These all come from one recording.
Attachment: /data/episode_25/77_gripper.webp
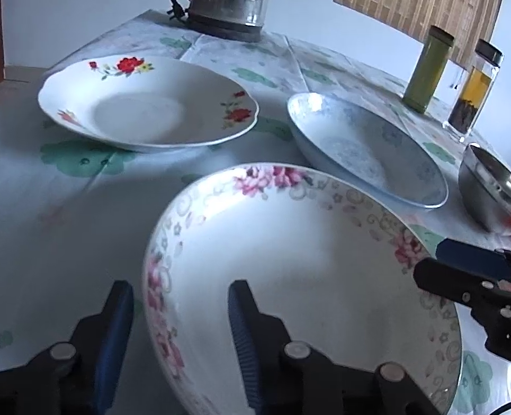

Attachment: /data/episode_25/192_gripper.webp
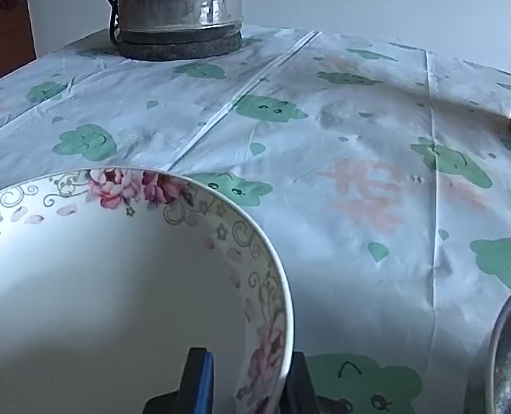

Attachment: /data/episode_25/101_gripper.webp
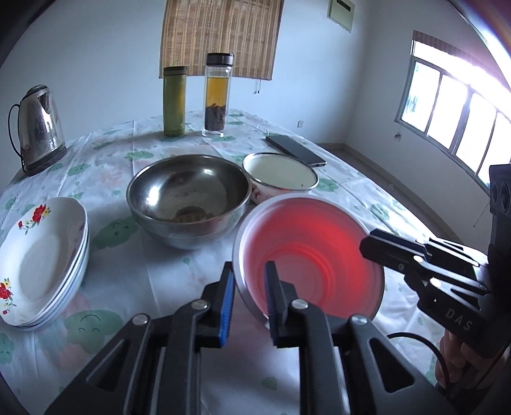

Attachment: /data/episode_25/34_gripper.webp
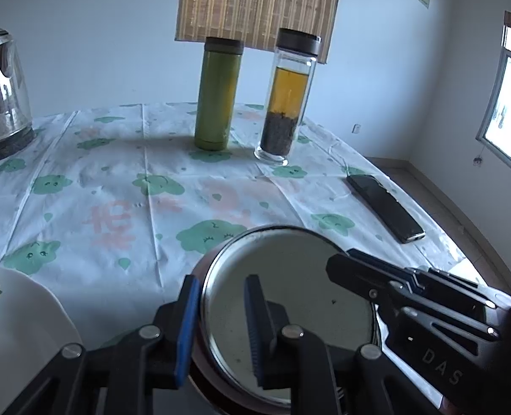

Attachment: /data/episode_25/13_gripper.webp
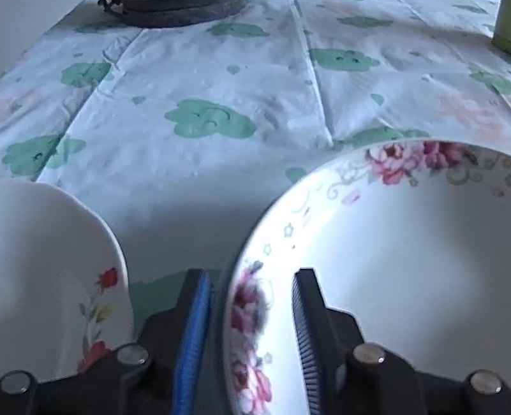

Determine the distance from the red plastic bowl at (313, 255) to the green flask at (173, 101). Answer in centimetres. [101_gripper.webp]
Straight line: 46.1 cm.
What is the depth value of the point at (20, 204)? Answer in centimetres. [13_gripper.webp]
Looks like 17.1 cm.
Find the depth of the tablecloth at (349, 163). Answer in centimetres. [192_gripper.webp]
It's about 29.0 cm away.
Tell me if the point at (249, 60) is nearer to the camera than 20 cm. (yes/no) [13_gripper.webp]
No
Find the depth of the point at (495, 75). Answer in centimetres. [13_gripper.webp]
That's 32.3 cm.
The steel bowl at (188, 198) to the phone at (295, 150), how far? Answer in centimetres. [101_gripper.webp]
Approximately 31.0 cm.
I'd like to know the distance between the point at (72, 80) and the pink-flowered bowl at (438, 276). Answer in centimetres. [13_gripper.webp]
About 33.2 cm.
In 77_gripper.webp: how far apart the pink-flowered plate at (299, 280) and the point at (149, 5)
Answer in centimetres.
That's roughly 197.7 cm.
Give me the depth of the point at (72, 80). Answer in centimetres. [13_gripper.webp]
The camera is 31.8 cm from the point at (72, 80).
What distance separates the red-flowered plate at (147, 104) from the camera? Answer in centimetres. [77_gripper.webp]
I'd estimate 27.0 cm.
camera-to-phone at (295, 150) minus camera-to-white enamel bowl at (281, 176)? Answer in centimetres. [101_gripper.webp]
It's 13.2 cm farther away.
